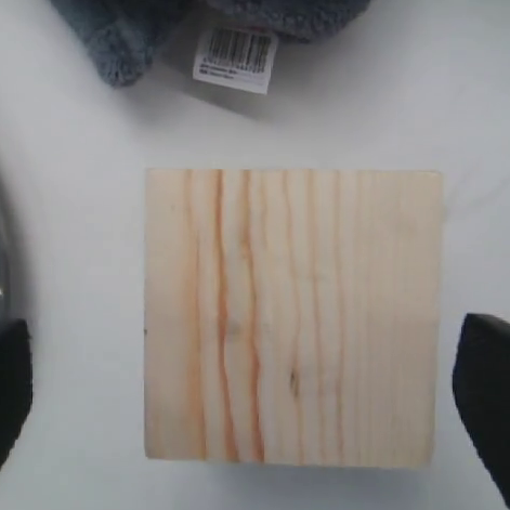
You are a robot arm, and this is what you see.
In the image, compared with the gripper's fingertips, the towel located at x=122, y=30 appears higher.
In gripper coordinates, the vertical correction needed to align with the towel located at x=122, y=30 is 7 centimetres up.
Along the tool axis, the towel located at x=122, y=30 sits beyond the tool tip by 10 centimetres.
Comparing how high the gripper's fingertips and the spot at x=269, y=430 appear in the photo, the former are higher.
